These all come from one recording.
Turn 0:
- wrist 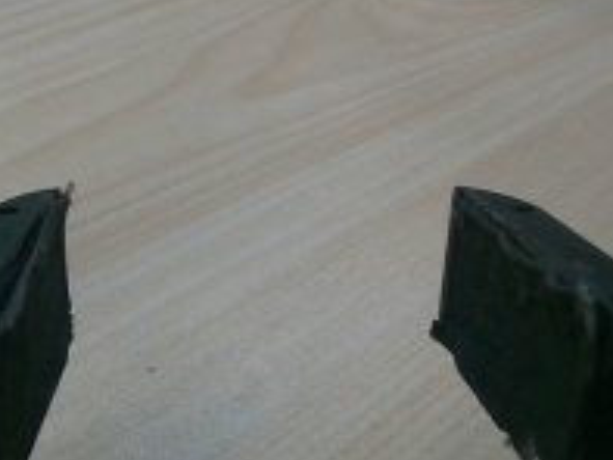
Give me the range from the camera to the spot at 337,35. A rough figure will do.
0.22 meters
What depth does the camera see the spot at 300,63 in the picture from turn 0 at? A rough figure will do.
0.21 meters
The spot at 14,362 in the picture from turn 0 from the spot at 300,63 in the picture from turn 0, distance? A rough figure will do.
0.15 meters
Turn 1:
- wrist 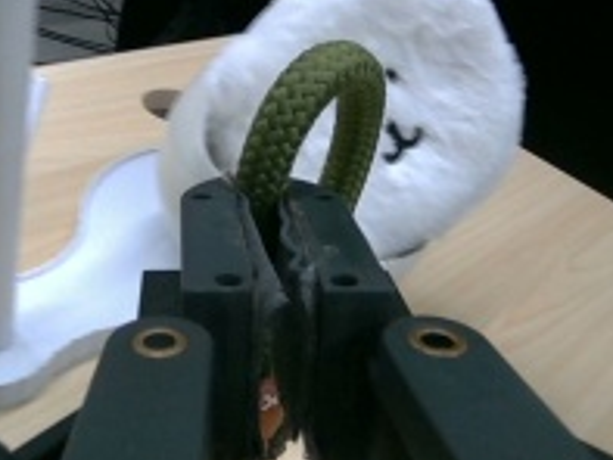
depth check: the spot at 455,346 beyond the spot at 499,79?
no
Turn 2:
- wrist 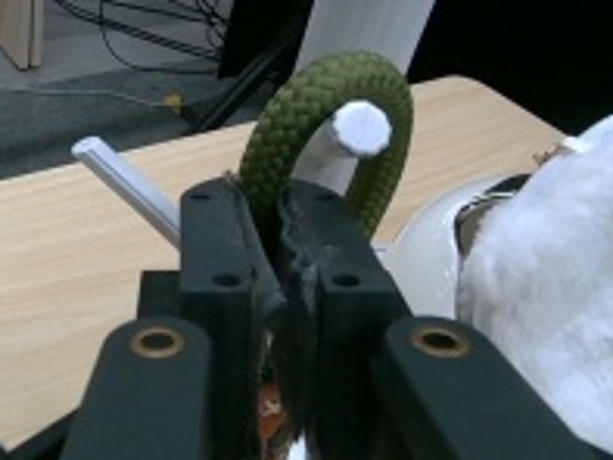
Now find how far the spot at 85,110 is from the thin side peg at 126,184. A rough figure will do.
1.51 meters
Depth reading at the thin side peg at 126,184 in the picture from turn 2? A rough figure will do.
0.15 meters
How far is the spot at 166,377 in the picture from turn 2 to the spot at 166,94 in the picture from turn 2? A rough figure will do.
1.71 meters
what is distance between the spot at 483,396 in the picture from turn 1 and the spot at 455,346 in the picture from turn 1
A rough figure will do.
0.01 meters
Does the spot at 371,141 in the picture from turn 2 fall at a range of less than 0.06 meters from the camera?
no
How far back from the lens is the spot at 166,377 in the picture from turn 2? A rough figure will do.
0.07 meters
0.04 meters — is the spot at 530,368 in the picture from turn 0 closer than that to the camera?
no
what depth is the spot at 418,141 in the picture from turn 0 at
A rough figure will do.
0.20 meters
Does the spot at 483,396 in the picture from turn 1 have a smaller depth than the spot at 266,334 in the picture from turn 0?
yes
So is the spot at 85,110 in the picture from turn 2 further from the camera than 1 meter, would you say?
yes
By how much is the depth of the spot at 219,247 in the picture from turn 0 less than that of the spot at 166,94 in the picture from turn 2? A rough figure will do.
1.54 meters
